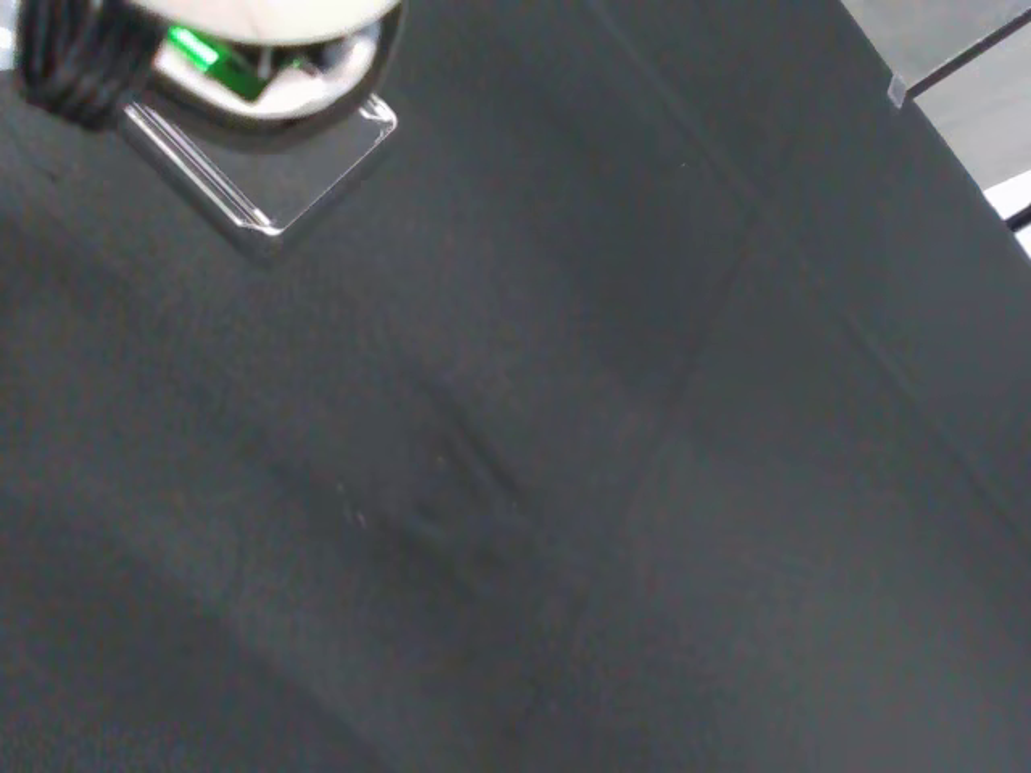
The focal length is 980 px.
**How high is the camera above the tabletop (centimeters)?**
29.8

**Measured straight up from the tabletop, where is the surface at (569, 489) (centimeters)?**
0.0

